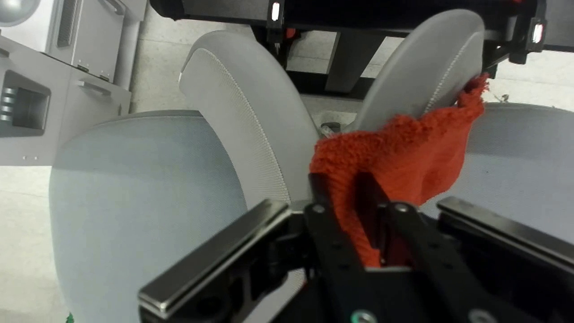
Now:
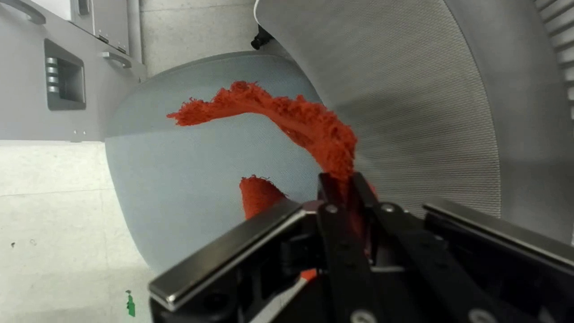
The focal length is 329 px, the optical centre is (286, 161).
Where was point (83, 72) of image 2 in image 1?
[49, 101]
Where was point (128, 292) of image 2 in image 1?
[68, 308]
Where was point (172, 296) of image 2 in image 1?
on the gripper
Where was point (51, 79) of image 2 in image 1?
[5, 108]
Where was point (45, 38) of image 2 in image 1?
[8, 70]
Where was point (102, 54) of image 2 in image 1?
[77, 83]
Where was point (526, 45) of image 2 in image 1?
hidden
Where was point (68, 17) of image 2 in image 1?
[42, 48]
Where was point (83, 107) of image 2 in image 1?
[40, 134]
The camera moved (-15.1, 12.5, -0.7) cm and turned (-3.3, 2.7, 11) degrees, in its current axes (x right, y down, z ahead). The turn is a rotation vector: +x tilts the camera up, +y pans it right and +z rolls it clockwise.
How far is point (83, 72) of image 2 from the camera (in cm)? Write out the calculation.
Same point in image 1: (49, 101)
Lens distortion: small
Corrected for the turn = (49, 101) rotated by (3.3, -2.7, -11) degrees = (13, 129)
Disparity in x = 13 - 83 = -70 px
Pixels from centre = 13 - 286 = -273 px
Depth = (focal length × move right - pixels from centre × move ahead) / disparity = (329 × (-15.1) - (-273) × (-0.7)) / (-70) = (-4967.9 - 191.1) / (-70) = -5159 / (-70) = 73.7 cm
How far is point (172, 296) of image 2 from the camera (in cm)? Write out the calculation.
Same point in image 1: it moves with the camera, so can't triangulate
Depth by eye ≈ 8.0 cm
